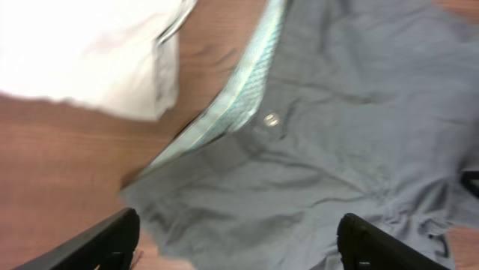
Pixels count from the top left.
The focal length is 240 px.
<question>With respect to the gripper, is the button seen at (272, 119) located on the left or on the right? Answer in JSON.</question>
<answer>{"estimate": "right"}</answer>
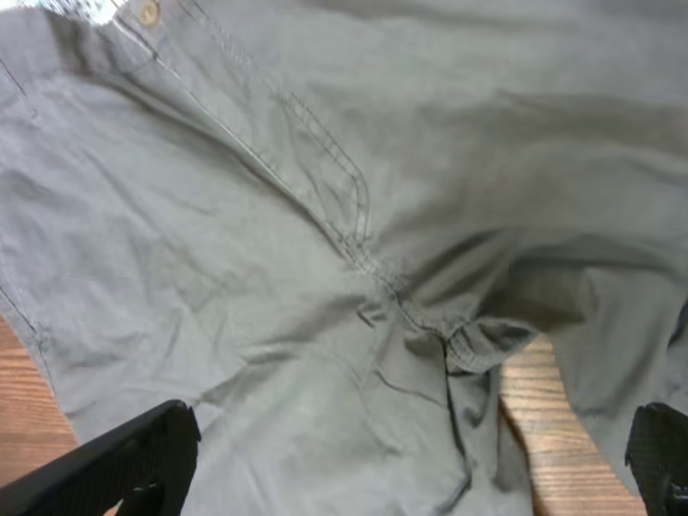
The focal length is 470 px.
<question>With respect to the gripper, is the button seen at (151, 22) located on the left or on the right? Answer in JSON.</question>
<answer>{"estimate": "left"}</answer>
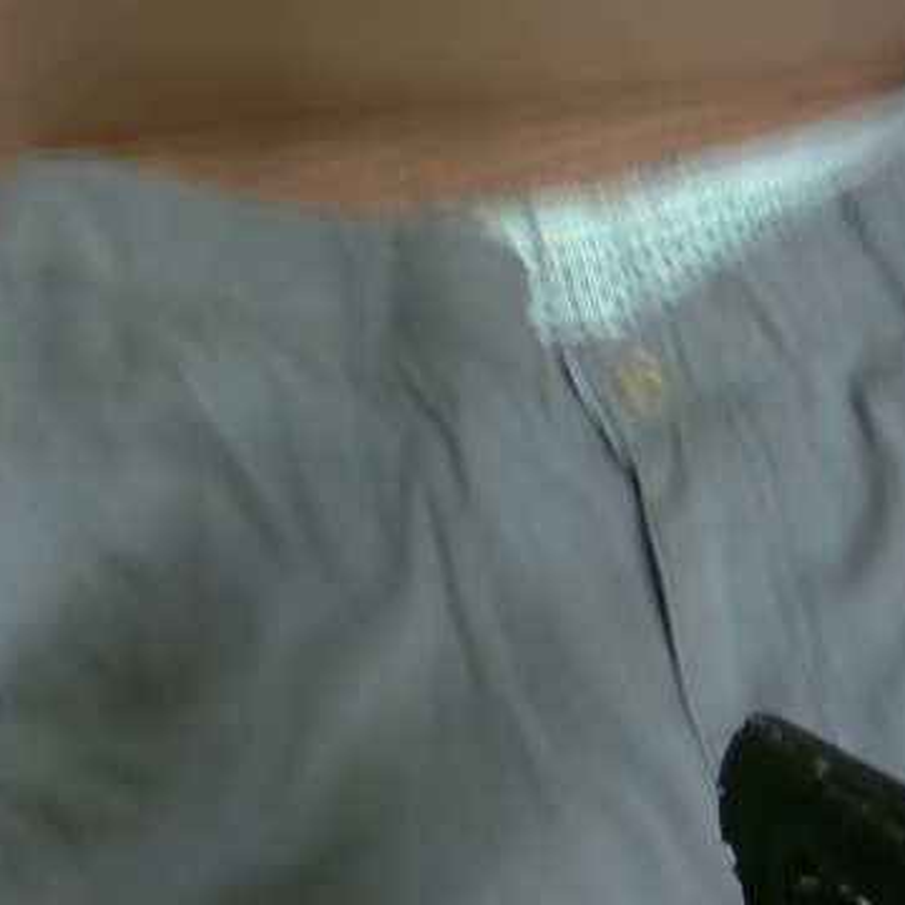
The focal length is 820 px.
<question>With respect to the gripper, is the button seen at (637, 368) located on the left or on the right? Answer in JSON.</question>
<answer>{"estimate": "right"}</answer>
